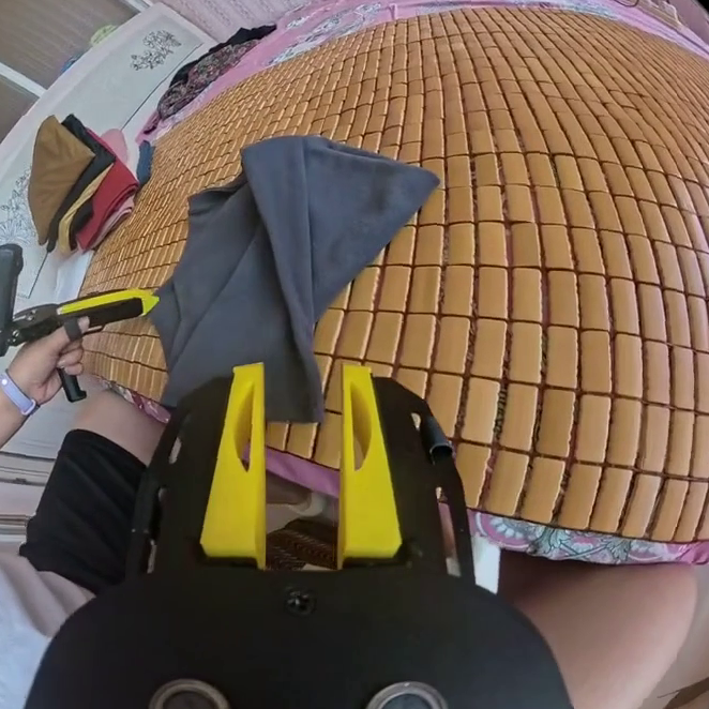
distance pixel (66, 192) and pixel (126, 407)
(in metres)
Approximately 0.674 metres.
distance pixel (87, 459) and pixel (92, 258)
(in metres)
Approximately 0.723 metres.
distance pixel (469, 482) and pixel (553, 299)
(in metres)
Approximately 0.139 metres.
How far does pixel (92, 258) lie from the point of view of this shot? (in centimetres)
Roughly 67.0 centimetres.
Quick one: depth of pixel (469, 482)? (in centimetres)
Its depth is about 18.2 centimetres.
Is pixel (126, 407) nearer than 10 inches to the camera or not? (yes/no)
no
